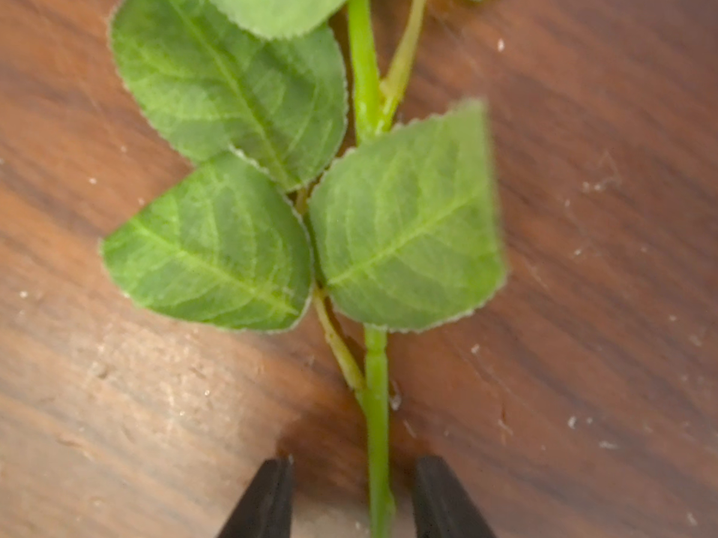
Estimate the camera's range to pixel (x=172, y=336).
Answer: 9cm or so.
Tell me if pixel (x=535, y=462) is farther away than pixel (x=27, y=93).
Answer: yes
Pixel (x=582, y=265) — depth?
Answer: Around 10cm.
